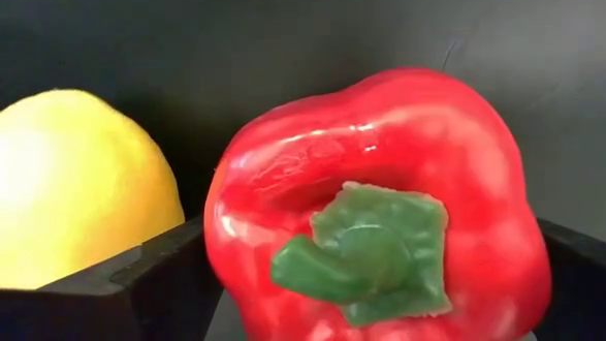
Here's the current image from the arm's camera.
Prompt: If you edit the photo so the glossy red pepper at x=377, y=212 and the yellow fruit at x=71, y=180 trade places, would the glossy red pepper at x=377, y=212 then be on the right or left of the yellow fruit at x=71, y=180?
Response: left

Prompt: If this photo were mirrored left-to-right, would the glossy red pepper at x=377, y=212 then appear to the left of the yellow fruit at x=71, y=180?
Response: yes

